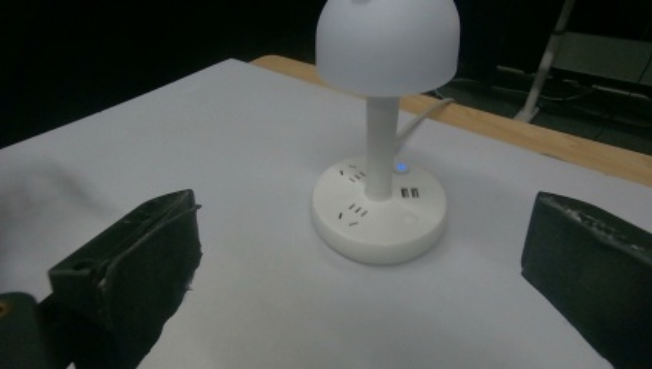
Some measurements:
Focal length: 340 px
Find the distance between the point at column 309, row 334 and the point at column 128, row 105. [centimeters] 46.5 cm
How far back from the lens is the point at column 199, row 157, in centimeters? 39.6 cm
Where along the depth axis is the point at column 309, row 334, counting from the camera, in centimeters? 22.9 cm
From where this photo was taken, how far away is the point at column 459, row 28, in centimeters? 18.8 cm
I'd like the distance from the camera to the point at column 571, row 171. [centimeters] 34.5 cm
What's the camera depth reading for the point at column 342, row 275, in centimeters? 26.3 cm
Next: the point at column 429, row 31 or the point at column 128, row 105, which is closer to the camera? The point at column 429, row 31
